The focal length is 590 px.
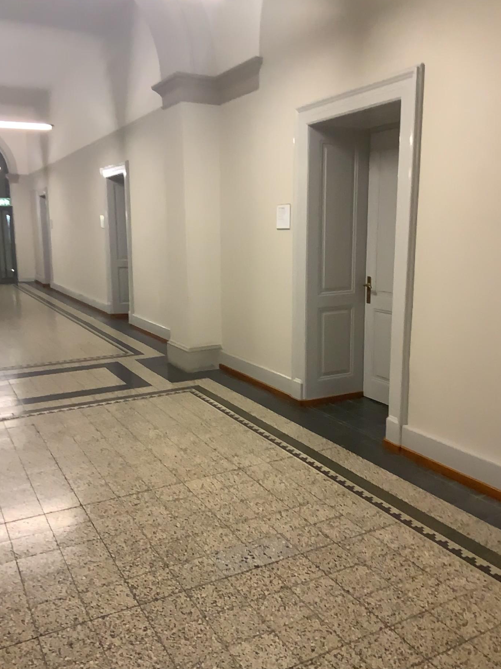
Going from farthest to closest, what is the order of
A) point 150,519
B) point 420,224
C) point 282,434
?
point 282,434, point 420,224, point 150,519

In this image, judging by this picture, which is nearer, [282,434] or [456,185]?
[456,185]

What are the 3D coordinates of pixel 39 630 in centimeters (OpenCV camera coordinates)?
(-82, 115, 229)

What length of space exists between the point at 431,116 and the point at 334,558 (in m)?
2.62

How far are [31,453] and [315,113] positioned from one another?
3238 mm

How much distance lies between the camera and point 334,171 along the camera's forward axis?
4913mm

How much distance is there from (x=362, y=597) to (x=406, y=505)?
2.92 ft

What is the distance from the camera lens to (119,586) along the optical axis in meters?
2.55

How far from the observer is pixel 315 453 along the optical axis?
4046mm

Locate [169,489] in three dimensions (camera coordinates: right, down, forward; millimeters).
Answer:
(-481, 914, 3486)

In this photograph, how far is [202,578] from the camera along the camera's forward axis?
2.61 metres

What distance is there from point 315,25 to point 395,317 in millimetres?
2371

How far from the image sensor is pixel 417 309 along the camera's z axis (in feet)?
12.8

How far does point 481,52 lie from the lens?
3.22 m

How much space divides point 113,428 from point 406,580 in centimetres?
260

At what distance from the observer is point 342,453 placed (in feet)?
13.2

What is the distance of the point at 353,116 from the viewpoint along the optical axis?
4.27 meters

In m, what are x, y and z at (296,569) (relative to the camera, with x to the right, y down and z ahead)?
(0.21, 1.06, 2.68)

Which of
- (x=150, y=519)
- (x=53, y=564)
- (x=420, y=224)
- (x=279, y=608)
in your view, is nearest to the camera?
(x=279, y=608)

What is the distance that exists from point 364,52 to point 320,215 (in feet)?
4.05

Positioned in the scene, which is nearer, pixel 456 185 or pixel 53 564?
pixel 53 564

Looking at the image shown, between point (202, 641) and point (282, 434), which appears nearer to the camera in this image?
point (202, 641)

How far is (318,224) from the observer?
4.73 metres
